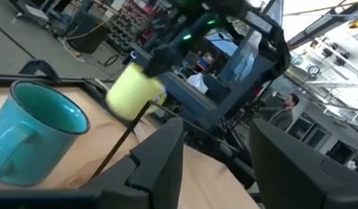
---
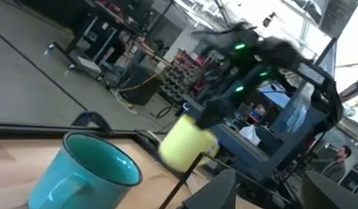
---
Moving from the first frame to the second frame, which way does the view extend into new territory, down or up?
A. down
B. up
B. up
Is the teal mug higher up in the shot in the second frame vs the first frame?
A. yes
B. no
B. no
